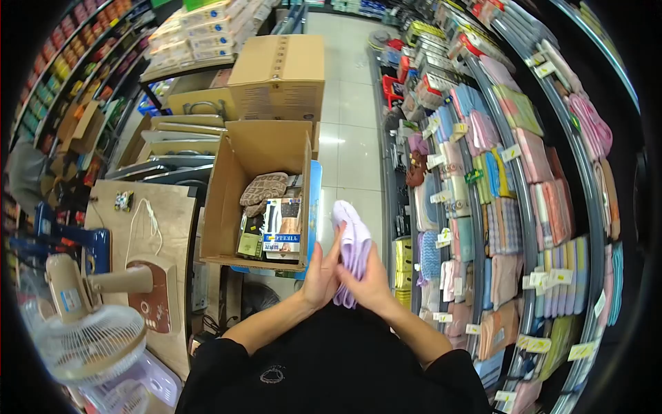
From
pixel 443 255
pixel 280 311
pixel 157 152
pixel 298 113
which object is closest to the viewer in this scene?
pixel 280 311

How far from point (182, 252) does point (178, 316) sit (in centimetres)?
23.0

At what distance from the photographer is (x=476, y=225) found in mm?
658

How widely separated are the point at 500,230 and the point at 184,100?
180.2 cm

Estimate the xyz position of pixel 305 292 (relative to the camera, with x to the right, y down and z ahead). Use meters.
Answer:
(-0.038, 0.148, 0.327)

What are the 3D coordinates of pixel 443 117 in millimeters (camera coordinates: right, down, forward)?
(555, -412, 857)

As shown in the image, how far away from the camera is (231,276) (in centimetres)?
120.1

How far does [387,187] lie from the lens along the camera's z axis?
152.7cm

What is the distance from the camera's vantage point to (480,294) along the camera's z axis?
56.8 centimetres

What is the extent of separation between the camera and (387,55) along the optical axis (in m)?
1.69

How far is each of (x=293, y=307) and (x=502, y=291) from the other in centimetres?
70.1

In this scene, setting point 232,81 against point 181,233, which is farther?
point 232,81

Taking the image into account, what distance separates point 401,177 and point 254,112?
1.11 metres

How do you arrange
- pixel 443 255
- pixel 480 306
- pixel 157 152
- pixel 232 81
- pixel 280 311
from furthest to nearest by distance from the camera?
1. pixel 157 152
2. pixel 443 255
3. pixel 232 81
4. pixel 480 306
5. pixel 280 311

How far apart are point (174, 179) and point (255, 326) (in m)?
0.96

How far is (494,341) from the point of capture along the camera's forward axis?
17.71 inches

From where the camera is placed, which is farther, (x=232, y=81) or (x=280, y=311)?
(x=232, y=81)

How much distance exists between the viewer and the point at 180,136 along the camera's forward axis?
1002 mm

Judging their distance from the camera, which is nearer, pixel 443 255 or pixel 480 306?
pixel 480 306

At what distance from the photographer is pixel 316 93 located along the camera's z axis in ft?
2.67

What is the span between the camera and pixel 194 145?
98.9 centimetres

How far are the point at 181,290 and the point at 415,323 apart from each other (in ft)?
2.30

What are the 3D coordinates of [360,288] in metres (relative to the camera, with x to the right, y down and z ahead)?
(0.055, 0.146, 0.340)
